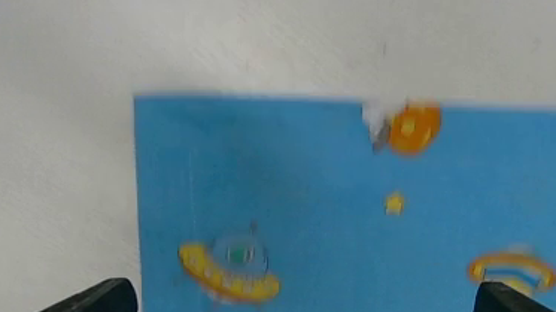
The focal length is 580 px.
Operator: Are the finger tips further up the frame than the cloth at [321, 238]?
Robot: no
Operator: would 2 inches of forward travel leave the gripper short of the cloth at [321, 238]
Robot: yes
